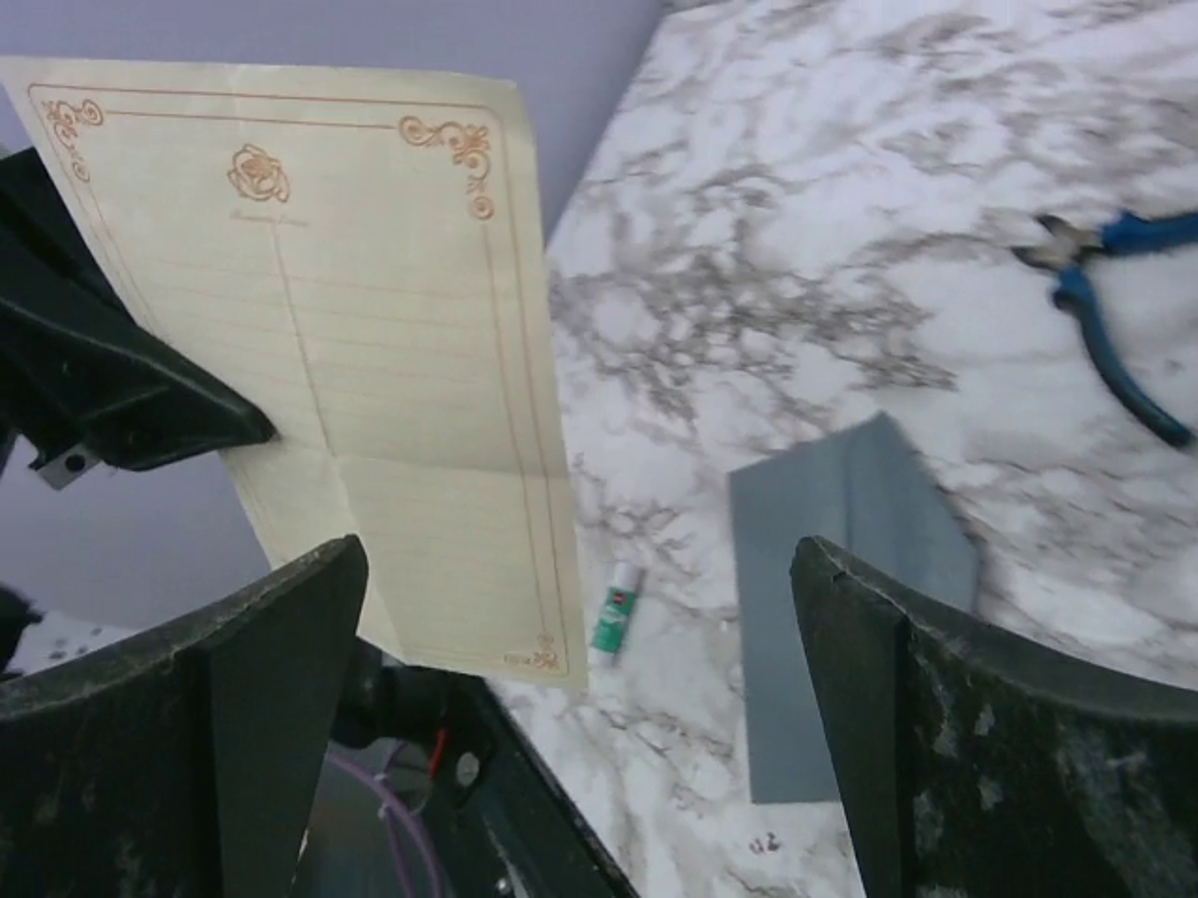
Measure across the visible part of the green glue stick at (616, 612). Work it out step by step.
Real size ≈ 8.3 cm
Opposite edges: (599, 664), (632, 565)
Size in the image = √((632 − 599)² + (664 − 565)²) = 104 px
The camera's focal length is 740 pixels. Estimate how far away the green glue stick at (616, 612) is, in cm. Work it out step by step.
Depth = focal length × real size ÷ size in the image = 740 × 8.3 ÷ 104 = 59.1 cm
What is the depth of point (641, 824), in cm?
49.3
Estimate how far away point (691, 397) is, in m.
0.60
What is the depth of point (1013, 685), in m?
0.07
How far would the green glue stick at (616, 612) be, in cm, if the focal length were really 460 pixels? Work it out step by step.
Depth = focal length × real size ÷ size in the image = 460 × 8.3 ÷ 104 = 36.7 cm
